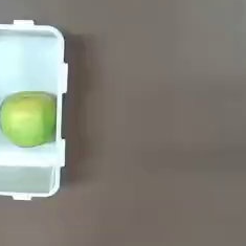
Comparing how far pixel <139, 47> and the green apple @ <27, 119> are from the camera, the farther is pixel <139, 47>.
Pixel <6, 204> is at a depth of 63.2 centimeters.
Seen from the camera, pixel <150, 132> lies at a depth of 63.0 centimeters.
The vector from pixel <150, 132> to the green apple @ <27, 119> has a length of 20.5 centimeters.
Looking through the camera, pixel <157, 111> is about 62.5 centimeters away.
Pixel <139, 47> lies at a distance from pixel <222, 205> of about 28.5 centimeters.
From where the picture was taken, pixel <111, 196> is about 64.4 centimeters away.
From pixel <48, 168> to pixel <6, 204> it is 9.8 centimeters.
